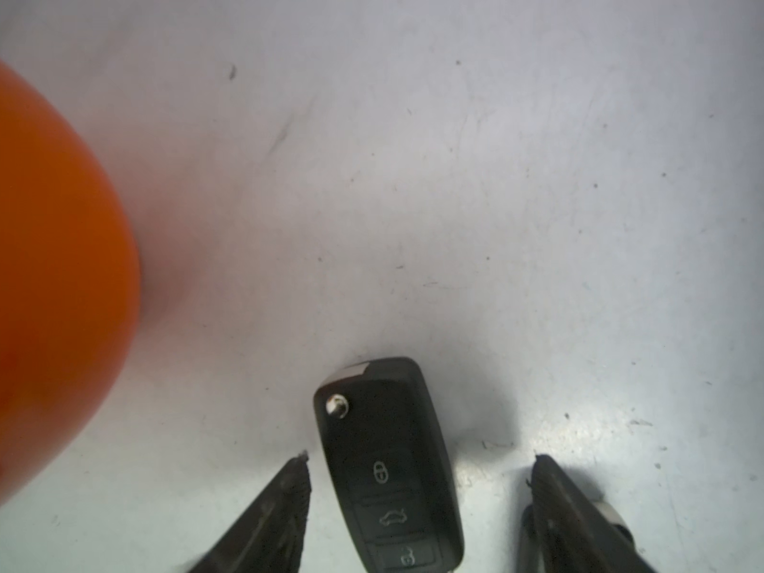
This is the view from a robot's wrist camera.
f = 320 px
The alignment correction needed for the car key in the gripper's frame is 0.8 cm left and 1.0 cm up.
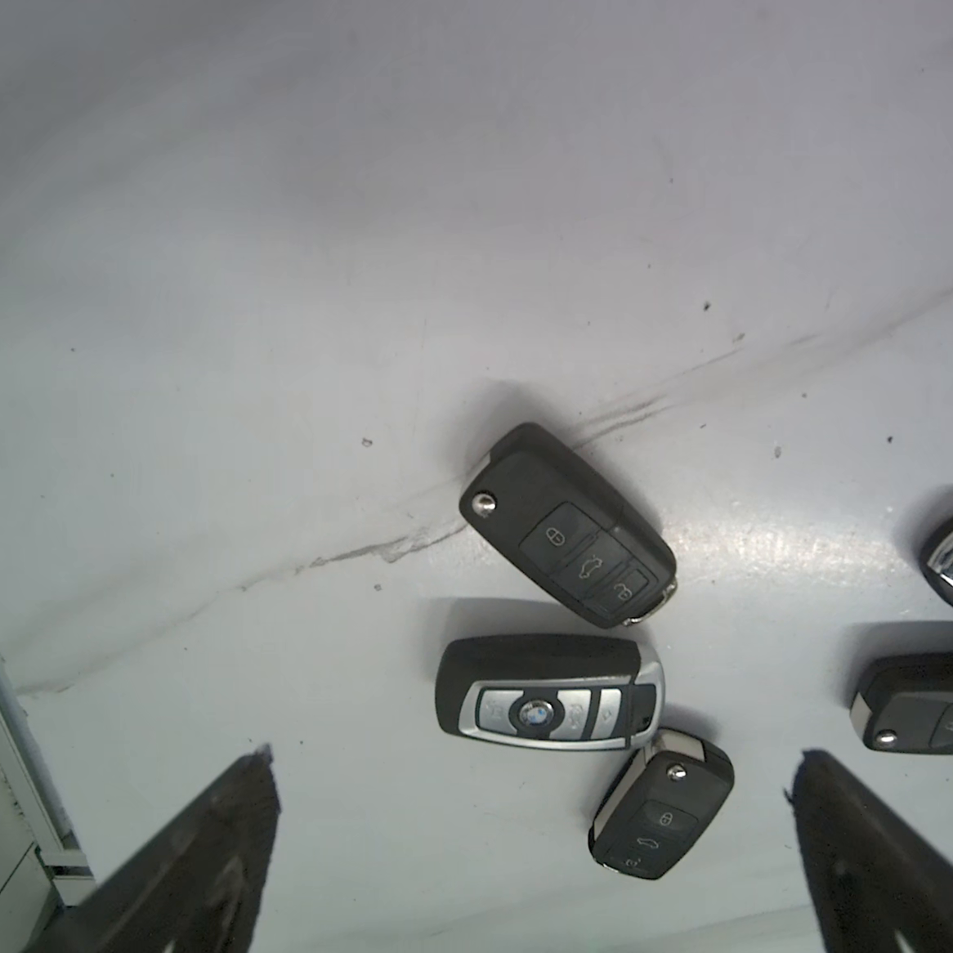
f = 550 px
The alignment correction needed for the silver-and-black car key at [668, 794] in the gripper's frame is 5.3 cm right and 9.8 cm down.
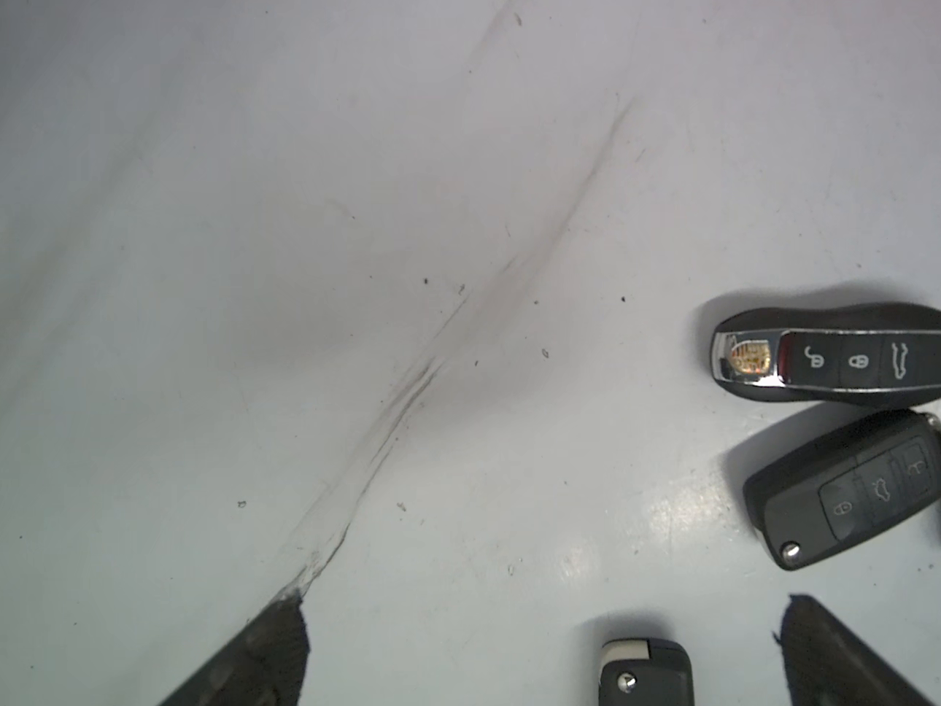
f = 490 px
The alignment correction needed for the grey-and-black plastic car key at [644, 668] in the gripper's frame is 3.9 cm right and 8.2 cm down.
